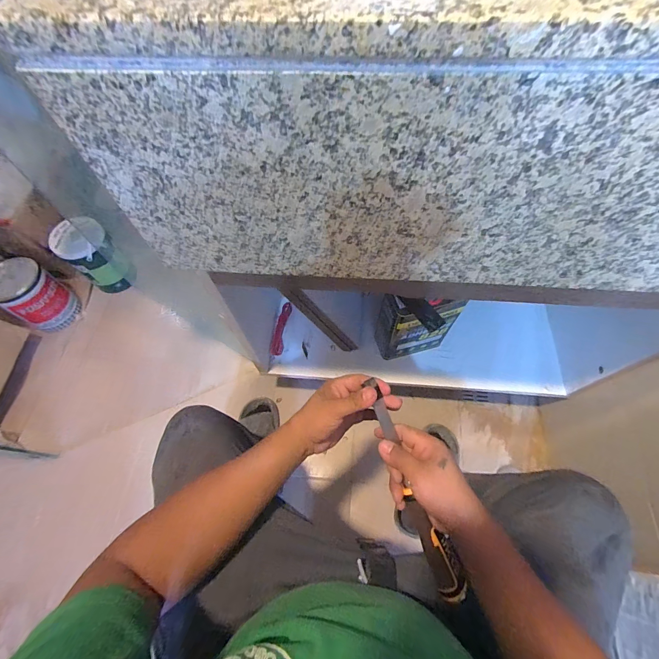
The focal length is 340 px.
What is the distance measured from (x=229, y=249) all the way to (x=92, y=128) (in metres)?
0.161

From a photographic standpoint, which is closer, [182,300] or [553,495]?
[553,495]

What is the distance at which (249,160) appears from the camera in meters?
0.286

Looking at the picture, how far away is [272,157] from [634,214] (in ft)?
1.064

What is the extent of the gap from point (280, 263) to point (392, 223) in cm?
14.6

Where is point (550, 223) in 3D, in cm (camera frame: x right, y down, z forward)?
(21.0, -10.1, 32.0)

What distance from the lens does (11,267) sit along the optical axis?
3.851ft

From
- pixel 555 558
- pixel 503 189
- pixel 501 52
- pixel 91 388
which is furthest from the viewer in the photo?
pixel 91 388

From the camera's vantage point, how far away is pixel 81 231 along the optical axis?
1092 mm

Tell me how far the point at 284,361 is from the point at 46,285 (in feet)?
3.084

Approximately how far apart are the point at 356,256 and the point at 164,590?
0.410 meters

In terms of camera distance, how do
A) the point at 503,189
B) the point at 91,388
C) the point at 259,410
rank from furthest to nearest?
the point at 91,388 → the point at 259,410 → the point at 503,189

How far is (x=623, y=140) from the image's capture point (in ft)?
0.802

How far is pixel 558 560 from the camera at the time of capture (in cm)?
42.2

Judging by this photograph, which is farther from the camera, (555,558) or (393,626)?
(555,558)

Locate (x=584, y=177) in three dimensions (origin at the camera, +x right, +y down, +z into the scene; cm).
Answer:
(20.8, -12.3, 27.4)

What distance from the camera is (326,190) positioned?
307 millimetres

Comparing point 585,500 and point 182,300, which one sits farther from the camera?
point 182,300

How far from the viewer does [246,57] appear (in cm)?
21.8

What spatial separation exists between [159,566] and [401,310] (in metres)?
0.548

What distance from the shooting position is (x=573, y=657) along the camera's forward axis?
28.7 centimetres

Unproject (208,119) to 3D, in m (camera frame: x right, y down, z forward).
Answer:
(-0.092, -0.160, 0.257)

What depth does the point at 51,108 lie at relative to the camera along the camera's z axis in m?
0.259
